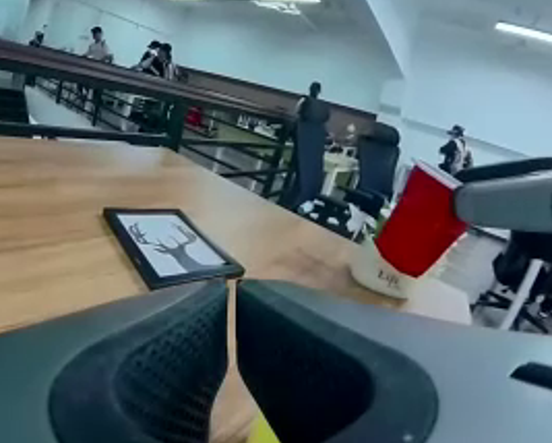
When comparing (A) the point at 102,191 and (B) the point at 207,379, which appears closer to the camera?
(B) the point at 207,379

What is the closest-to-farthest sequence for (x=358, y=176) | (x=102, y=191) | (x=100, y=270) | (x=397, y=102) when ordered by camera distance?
1. (x=100, y=270)
2. (x=102, y=191)
3. (x=358, y=176)
4. (x=397, y=102)

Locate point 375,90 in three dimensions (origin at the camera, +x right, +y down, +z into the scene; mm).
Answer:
(1749, -2142, 4938)

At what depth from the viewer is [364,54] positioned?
4841mm

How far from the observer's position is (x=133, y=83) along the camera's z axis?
2.999ft

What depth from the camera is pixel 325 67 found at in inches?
197.98

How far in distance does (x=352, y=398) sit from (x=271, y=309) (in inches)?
1.38

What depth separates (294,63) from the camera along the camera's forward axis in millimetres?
5103

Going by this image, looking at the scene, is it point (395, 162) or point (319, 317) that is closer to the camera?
point (319, 317)

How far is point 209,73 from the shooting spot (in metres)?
5.463

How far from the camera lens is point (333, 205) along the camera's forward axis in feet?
6.175

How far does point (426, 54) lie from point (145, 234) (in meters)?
5.708

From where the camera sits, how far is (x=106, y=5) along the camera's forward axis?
4399mm

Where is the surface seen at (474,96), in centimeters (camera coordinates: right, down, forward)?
(333.6, -184.3, 452.4)

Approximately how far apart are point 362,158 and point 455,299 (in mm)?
2106

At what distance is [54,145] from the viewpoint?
64.9cm

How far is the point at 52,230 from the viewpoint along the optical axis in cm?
38.1

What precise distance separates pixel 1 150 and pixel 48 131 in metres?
0.308

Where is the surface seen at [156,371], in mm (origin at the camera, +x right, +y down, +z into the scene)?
(-30, 41, 79)

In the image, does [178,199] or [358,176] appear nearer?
[178,199]

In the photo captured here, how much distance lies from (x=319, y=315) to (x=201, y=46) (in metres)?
6.464

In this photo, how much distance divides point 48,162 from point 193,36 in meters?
6.074

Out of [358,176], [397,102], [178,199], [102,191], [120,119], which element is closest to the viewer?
[102,191]
